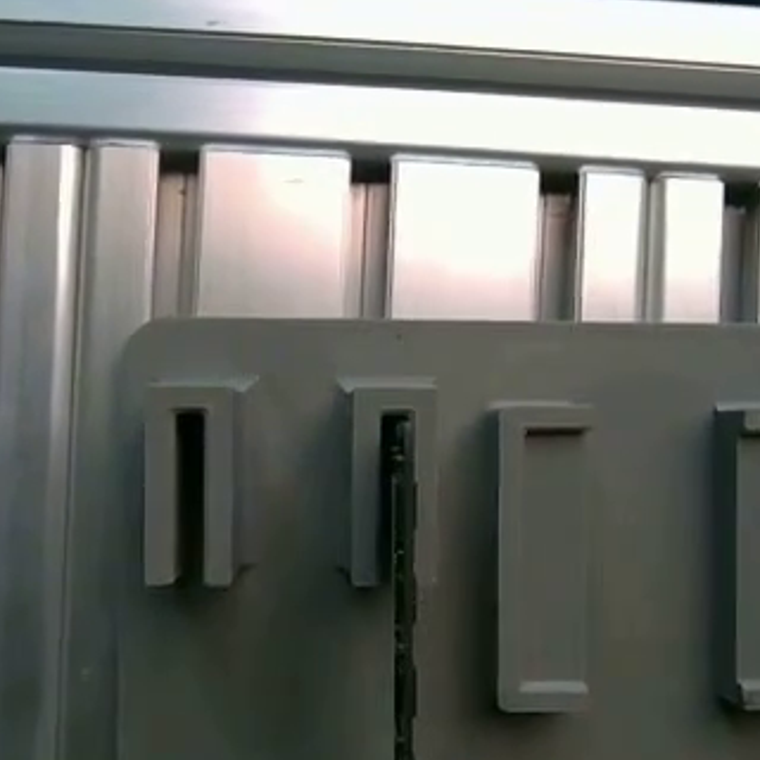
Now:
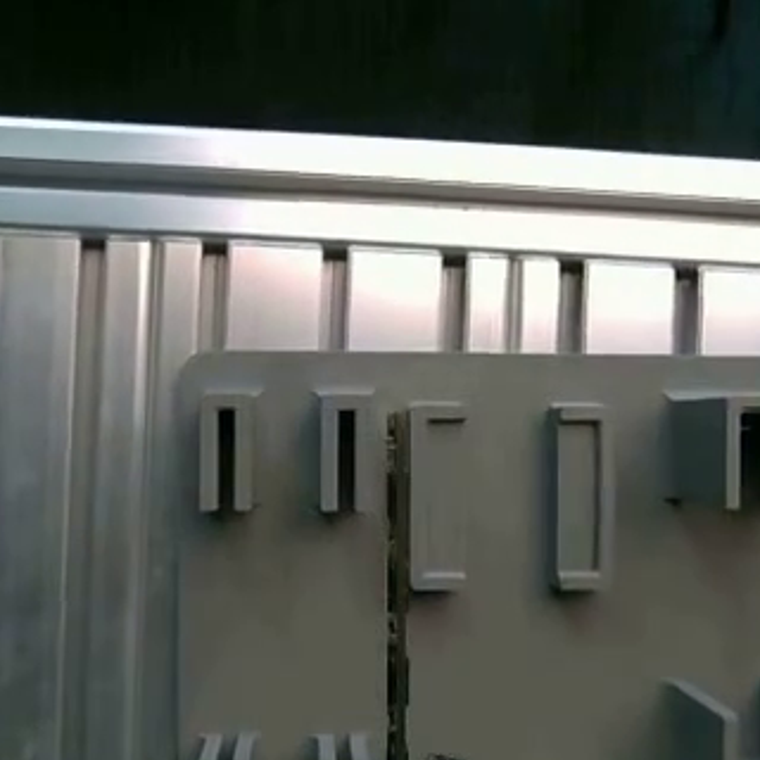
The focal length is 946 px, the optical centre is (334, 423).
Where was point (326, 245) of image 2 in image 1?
[358, 154]
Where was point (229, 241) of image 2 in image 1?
[203, 145]
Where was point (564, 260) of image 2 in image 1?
[730, 178]
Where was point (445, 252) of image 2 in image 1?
[544, 166]
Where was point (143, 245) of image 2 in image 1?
[66, 152]
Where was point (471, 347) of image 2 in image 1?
[586, 315]
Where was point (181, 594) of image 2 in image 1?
[122, 713]
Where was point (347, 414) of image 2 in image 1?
[396, 420]
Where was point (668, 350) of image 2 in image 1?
out of view
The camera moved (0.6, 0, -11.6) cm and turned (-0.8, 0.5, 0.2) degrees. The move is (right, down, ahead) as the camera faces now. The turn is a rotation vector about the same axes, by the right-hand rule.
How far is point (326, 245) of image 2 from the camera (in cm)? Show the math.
Same point in image 1: (358, 154)
Lens distortion: small
Without the rotation = (358, 154) rotated by (0.8, -0.5, -0.2) degrees = (349, 140)
Shift in y = 140 - 245 = -105 px
Pixels from centre = 140 - 423 = -283 px
Depth = (focal length * move down - pixels from centre * move ahead) / shift = (946 * 0 - (-283) * (-11.6)) / (-105) = (0 - 3282.8) / (-105) = -3282.8 / (-105) = 31.3 cm
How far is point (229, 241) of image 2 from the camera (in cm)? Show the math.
Same point in image 1: (203, 145)
Lens distortion: small
Without the rotation = (203, 145) rotated by (0.8, -0.5, -0.2) degrees = (193, 131)
Shift in y = 131 - 241 = -110 px
Pixels from centre = 131 - 423 = -292 px
Depth = (focal length * move down - pixels from centre * move ahead) / shift = (946 * 0 - (-292) * (-11.6)) / (-110) = (0 - 3387.2) / (-110) = -3387.2 / (-110) = 30.8 cm
